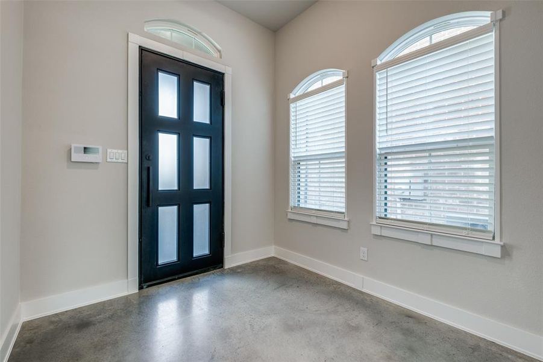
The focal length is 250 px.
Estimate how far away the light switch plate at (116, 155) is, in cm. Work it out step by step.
Opposite edges: (106, 155), (127, 156)
Physical size ≈ 19.6 cm
Size in the image = √((127 − 106)² + (156 − 155)²) = 21 px
Distance from the camera = focal length × physical size / size in the image = 250 × 19.6 / 21 = 233.3 cm
